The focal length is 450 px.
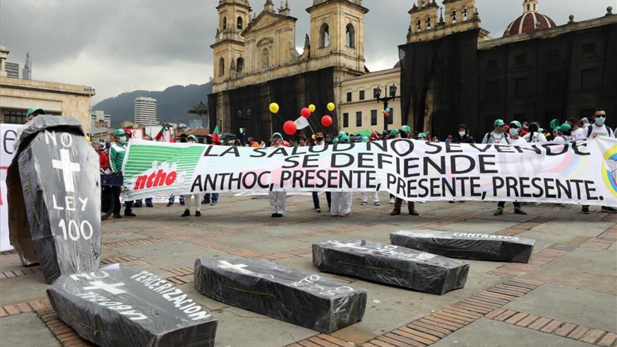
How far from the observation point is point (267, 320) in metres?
3.42

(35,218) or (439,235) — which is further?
(439,235)

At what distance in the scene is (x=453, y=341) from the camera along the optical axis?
3049mm

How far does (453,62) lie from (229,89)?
124 feet

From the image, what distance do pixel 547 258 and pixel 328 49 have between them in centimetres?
5127

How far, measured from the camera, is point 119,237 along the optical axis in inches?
280

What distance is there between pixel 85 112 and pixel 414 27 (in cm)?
4720

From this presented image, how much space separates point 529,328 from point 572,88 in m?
37.2

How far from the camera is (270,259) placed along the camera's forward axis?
212 inches

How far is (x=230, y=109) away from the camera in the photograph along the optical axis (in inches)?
2579

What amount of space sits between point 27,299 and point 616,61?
3773cm

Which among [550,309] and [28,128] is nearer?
[550,309]

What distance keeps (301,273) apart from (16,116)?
221 feet

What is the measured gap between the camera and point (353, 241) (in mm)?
5137

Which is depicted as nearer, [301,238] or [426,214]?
[301,238]

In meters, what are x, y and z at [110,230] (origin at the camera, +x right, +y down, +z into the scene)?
(-3.48, 0.99, 7.88)

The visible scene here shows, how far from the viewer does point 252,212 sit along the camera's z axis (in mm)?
10359

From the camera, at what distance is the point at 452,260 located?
4332mm

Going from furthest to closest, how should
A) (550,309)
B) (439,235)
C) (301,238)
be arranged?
(301,238) → (439,235) → (550,309)

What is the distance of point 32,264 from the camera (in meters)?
5.29

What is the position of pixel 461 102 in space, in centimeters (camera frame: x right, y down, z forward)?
(1323, -618, 3881)

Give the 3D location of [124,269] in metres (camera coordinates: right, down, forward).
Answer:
(-1.57, 0.82, 3.81)

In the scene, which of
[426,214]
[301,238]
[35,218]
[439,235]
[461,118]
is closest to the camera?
[35,218]
